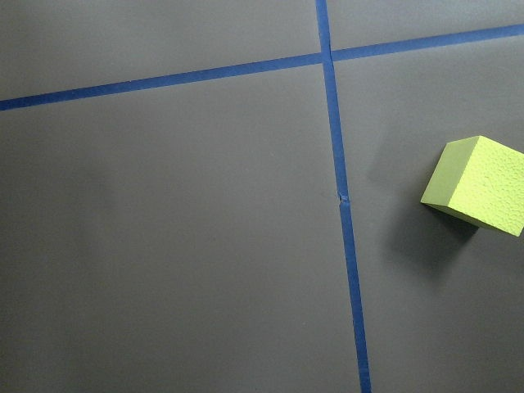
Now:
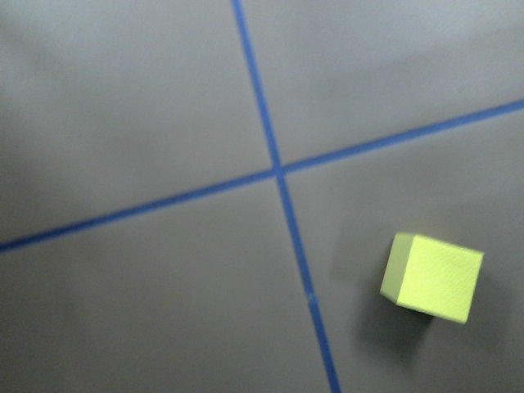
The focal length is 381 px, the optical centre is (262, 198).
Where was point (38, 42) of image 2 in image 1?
out of view
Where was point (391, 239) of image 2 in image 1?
[442, 147]
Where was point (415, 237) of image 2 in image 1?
[479, 138]
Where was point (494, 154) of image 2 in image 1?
out of view
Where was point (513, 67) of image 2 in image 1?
out of view
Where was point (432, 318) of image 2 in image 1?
[472, 235]
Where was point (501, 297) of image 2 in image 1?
out of view
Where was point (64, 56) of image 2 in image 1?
out of view
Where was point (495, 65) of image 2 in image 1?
out of view
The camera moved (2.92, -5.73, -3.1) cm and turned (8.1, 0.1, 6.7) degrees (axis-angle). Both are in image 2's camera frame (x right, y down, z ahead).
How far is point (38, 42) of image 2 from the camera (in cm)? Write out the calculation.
In image 1: out of view, so can't triangulate
Depth ≈ 41.9 cm
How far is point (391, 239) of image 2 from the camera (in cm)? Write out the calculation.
In image 1: (442, 147)
Lens distortion: small
Without the rotation = (442, 147) rotated by (-8.1, -0.1, -6.7) degrees = (435, 181)
Shift in y = 181 - 239 = -58 px
Pixels from centre = 181 - 198 = -17 px
Depth = (focal length × move down - pixels from centre × move ahead) / shift = (381 × (-5.73) - (-17) × (-3.1)) / (-58) = (-2183.13 - 52.7) / (-58) = -2235.83 / (-58) = 38.5 cm
